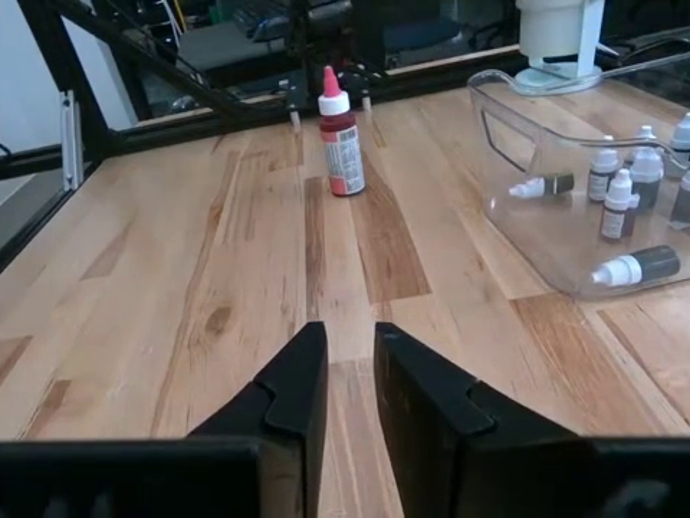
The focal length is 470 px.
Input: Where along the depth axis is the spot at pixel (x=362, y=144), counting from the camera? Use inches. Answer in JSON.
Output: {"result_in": 23}
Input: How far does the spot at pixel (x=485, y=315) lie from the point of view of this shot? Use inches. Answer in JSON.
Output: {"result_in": 12}
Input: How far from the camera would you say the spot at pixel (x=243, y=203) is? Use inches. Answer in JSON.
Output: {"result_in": 19}
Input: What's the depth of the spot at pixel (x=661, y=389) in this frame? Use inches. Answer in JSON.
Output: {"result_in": 10}
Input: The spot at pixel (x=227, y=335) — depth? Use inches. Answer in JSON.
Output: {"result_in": 13}
